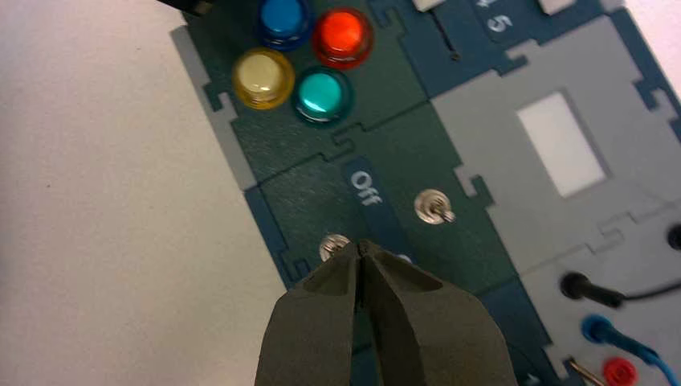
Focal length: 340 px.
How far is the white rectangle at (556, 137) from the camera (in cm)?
17.2
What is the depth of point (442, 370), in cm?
7.0
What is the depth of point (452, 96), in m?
0.176
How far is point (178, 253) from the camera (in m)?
0.185
